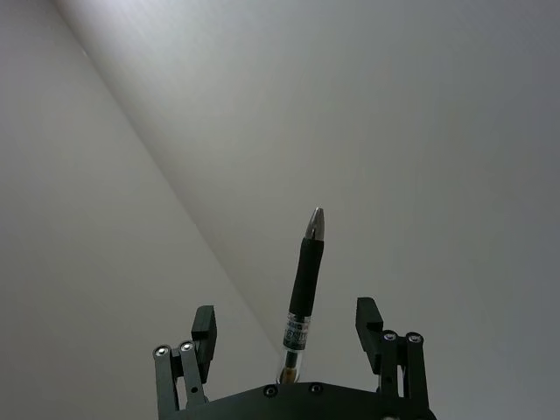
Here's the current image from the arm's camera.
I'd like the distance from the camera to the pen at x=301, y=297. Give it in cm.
about 17 cm
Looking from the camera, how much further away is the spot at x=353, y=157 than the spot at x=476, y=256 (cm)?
about 6 cm
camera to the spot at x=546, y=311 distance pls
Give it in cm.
about 27 cm
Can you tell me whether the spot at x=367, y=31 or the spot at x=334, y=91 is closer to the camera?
the spot at x=367, y=31
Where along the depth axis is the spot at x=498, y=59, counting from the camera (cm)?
about 22 cm
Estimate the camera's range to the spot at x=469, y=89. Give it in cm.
about 24 cm
